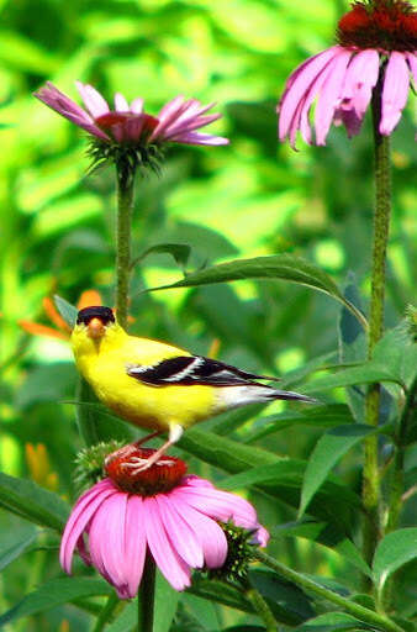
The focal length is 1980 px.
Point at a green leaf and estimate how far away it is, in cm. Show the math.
Position in the image: (269, 272)
Edges: (151, 289), (363, 316)
Span in the image = sqrt((363 - 151)^2 + (316 - 289)^2) = 214 px
Actual span: about 9.1 cm
Depth = focal length * actual span / span in the image = 1980 * 9.1 / 214 = 84.2 cm
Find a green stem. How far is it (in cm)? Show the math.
Position in the image: (378, 325)
Edges: (370, 562), (381, 73)
Span in the image = sqrt((381 - 370)^2 + (562 - 73)^2) = 489 px
Actual span: about 21.4 cm
Depth = focal length * actual span / span in the image = 1980 * 21.4 / 489 = 86.7 cm
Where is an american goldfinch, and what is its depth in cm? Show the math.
Position in the image: (161, 378)
Edges: (72, 346), (311, 400)
Span in the image = sqrt((311 - 72)^2 + (400 - 346)^2) = 245 px
Actual span: about 11.1 cm
Depth = focal length * actual span / span in the image = 1980 * 11.1 / 245 = 89.7 cm
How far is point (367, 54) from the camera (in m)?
0.872
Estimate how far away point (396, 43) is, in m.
0.891
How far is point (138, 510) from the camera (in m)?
0.775
